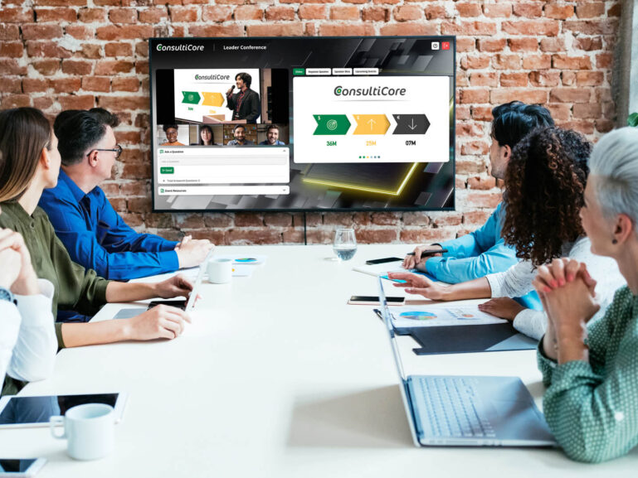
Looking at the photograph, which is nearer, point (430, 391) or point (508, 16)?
point (430, 391)

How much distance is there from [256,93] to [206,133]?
0.36 meters

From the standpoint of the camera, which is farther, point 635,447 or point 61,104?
point 61,104

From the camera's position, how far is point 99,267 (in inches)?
101

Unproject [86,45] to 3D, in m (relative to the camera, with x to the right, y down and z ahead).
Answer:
(-1.31, -1.09, 3.84)

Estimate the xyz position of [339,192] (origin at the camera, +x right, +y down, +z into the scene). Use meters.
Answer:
(0.12, -0.26, 3.94)

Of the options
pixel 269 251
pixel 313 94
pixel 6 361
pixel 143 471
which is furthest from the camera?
pixel 313 94

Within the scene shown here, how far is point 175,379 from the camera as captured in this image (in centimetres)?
139

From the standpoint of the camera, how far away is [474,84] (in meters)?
3.92

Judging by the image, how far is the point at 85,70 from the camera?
386 cm

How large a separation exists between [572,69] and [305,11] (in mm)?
1521

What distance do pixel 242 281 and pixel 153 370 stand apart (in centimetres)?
97

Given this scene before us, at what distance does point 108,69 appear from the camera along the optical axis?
3860mm

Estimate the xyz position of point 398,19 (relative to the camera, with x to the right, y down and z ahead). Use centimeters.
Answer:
(44, -122, 387)

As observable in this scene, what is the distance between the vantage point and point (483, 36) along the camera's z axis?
12.8 ft

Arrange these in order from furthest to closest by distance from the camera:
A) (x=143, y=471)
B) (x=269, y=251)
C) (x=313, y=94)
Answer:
(x=313, y=94), (x=269, y=251), (x=143, y=471)

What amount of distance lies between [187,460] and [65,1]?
11.3ft

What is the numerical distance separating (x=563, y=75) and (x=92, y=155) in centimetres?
260

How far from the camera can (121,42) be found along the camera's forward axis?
3.84 m

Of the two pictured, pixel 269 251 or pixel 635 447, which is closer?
pixel 635 447

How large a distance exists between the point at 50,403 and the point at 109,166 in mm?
1870

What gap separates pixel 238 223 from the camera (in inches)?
159

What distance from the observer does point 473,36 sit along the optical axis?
153 inches
